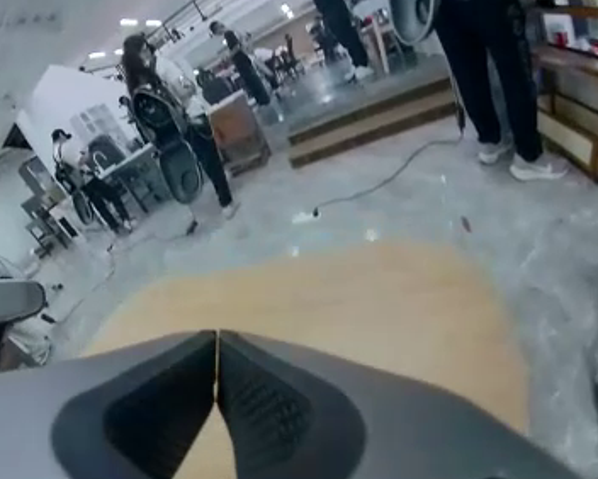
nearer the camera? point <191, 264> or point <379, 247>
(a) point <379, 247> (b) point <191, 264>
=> (a)
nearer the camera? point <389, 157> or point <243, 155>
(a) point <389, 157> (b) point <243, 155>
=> (a)
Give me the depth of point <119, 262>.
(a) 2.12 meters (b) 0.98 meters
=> (a)
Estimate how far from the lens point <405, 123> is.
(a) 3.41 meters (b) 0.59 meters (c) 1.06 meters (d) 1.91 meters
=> (d)
